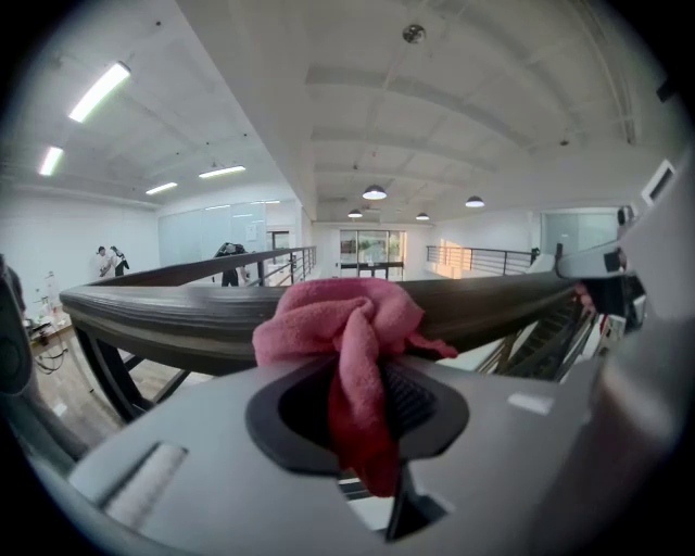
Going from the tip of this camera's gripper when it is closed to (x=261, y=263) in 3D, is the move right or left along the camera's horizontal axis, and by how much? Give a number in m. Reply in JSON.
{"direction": "left", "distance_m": 0.761}

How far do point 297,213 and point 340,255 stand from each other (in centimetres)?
377.5

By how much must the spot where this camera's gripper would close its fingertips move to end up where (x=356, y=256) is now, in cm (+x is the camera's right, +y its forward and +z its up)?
(36.7, 789.7, 62.5)

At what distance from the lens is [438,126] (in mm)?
2605

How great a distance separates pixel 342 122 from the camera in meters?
2.759

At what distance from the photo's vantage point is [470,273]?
5410mm

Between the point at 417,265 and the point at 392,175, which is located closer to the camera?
the point at 392,175

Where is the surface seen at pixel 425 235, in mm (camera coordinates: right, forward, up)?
(4056, 8165, 1776)

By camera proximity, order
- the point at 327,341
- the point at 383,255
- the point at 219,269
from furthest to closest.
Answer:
the point at 383,255 > the point at 219,269 > the point at 327,341

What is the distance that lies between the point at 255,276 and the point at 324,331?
495.2 cm

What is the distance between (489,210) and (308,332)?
6.519 meters

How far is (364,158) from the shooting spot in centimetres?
408.7

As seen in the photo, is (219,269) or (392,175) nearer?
(219,269)

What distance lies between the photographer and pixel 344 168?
4.591 m

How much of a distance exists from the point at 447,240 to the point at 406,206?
8.198 feet

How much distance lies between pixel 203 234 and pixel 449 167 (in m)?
7.764

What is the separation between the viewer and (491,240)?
450.3 cm

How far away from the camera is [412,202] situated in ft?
23.842

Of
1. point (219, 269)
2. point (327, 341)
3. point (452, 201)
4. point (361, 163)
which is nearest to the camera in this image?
point (327, 341)

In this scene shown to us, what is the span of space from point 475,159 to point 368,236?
545.8cm

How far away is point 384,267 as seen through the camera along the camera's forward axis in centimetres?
834.5

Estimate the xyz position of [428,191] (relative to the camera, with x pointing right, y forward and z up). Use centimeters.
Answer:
(329.5, 604.3, 319.3)

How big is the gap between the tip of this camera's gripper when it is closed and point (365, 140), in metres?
4.430

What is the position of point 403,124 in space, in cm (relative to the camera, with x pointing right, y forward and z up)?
(116.3, 272.6, 309.2)

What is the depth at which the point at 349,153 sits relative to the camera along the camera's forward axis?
12.785ft

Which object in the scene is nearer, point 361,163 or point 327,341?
point 327,341
